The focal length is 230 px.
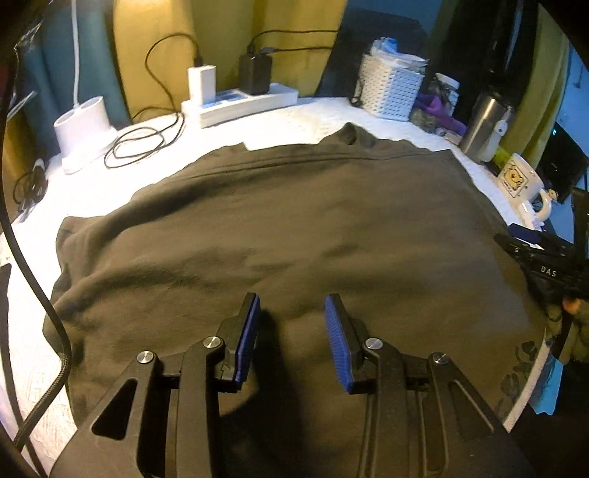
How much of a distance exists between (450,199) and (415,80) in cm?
27.1

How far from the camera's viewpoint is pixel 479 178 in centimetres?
30.3

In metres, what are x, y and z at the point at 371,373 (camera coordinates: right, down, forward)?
(0.027, 0.044, 0.066)

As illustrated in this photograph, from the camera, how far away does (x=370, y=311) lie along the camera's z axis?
0.458 ft

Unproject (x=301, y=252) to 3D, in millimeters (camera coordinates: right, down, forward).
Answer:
(6, 5, 151)

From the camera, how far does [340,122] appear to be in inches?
12.58

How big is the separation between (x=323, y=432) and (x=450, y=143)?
1.700 ft

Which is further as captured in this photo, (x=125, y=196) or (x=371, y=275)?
(x=125, y=196)

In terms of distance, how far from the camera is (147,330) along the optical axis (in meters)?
0.108

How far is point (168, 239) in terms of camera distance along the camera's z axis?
0.469 feet

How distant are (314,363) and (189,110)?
1.097 ft

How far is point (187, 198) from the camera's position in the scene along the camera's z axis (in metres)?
0.163

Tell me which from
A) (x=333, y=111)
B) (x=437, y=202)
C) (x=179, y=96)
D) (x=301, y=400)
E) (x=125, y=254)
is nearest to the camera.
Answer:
(x=301, y=400)

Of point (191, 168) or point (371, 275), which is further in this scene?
point (191, 168)

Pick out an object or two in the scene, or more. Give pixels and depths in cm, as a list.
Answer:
- dark olive garment [295,221]: 16.7 cm

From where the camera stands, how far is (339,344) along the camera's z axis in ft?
0.268

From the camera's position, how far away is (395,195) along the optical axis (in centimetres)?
20.6

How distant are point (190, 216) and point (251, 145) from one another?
0.135m
